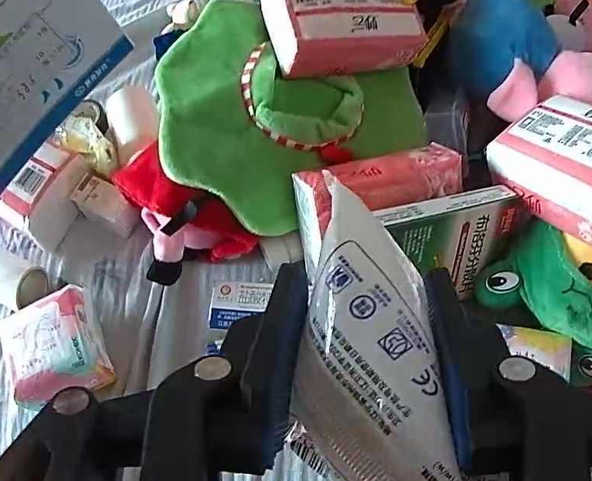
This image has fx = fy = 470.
How far is pixel 229,183 to pixel 541,339? In centimetres, please. A rough figure will do.
25cm

Tell me: pixel 452,336 or pixel 216,262, which is nearer the camera?
pixel 452,336

Say how far pixel 565,96 is from pixel 452,336. In centimetres, please. A rough figure will do.
33cm

Next, the distance between pixel 290,331 and pixel 483,77. In centimetres, please. A rough figure will do.
35cm

Is pixel 290,331 in front of pixel 229,183, as seen from the camera? Write 1 for yes and 0 for no.
1

distance from camera to pixel 565,96? In centimetres, please. A rough figure will do.
33cm

What's the distance from my viewpoint to pixel 483,77? In centimetres, please. A rough figure will do.
36cm

